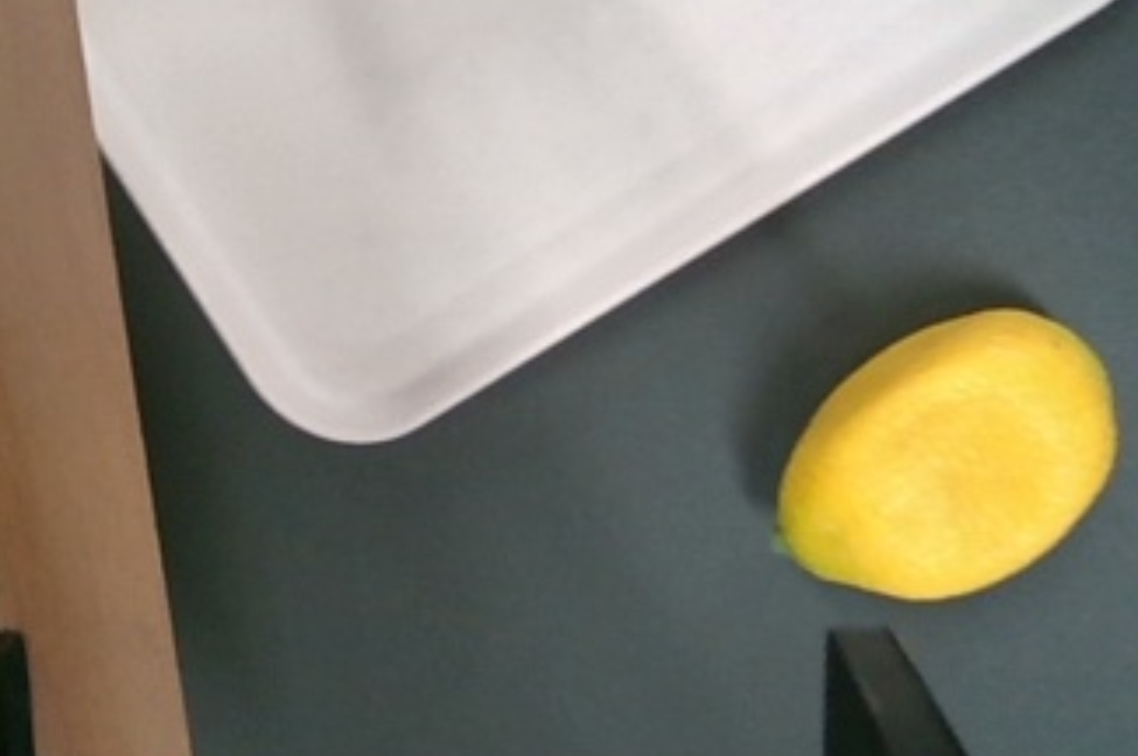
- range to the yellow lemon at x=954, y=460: 0.309 meters.
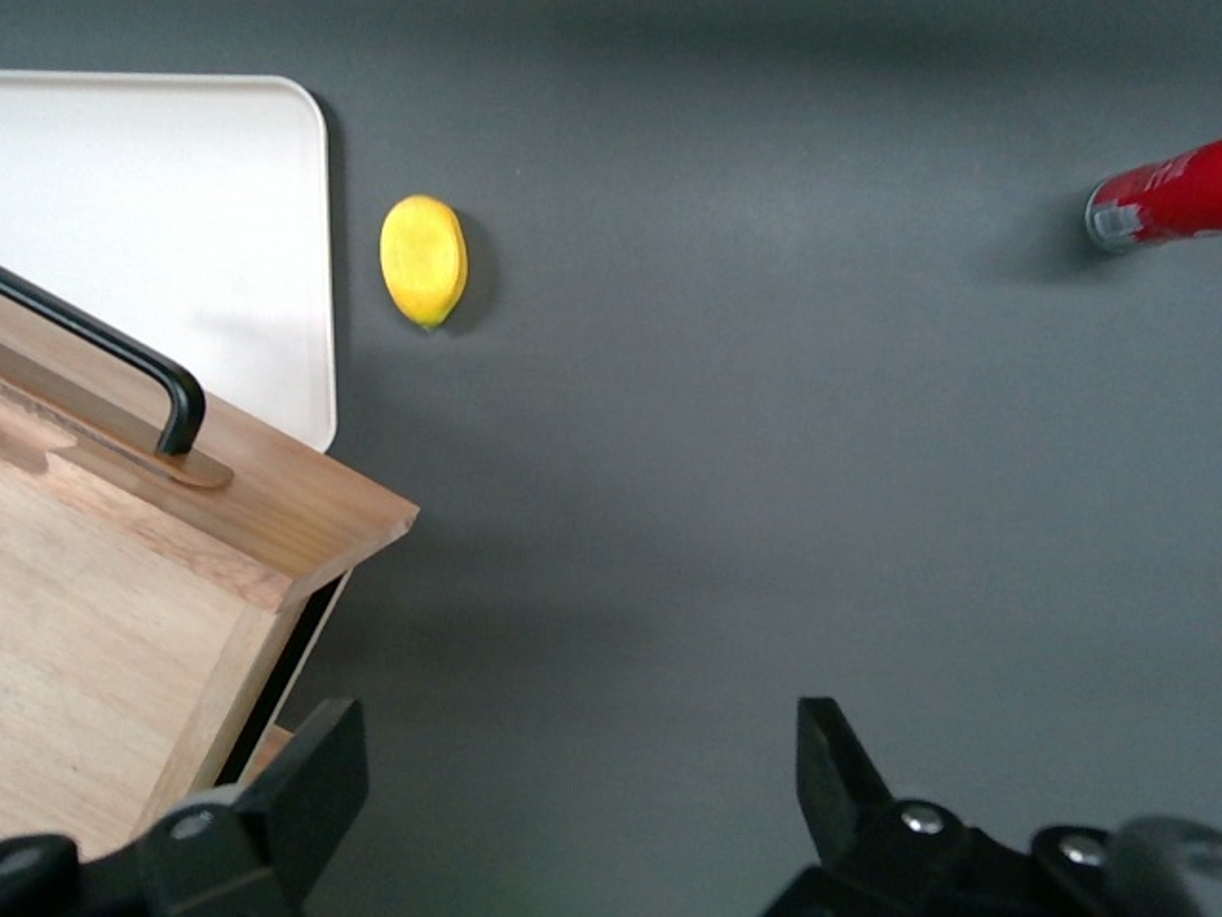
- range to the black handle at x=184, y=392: 0.280 meters.
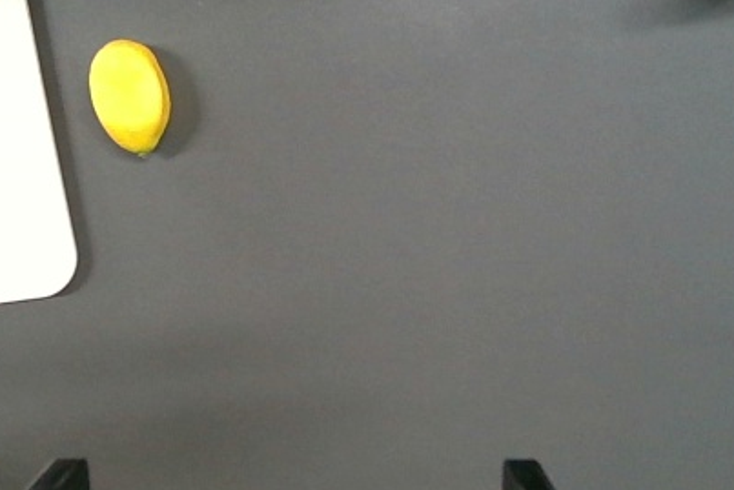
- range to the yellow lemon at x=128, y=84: 0.519 meters.
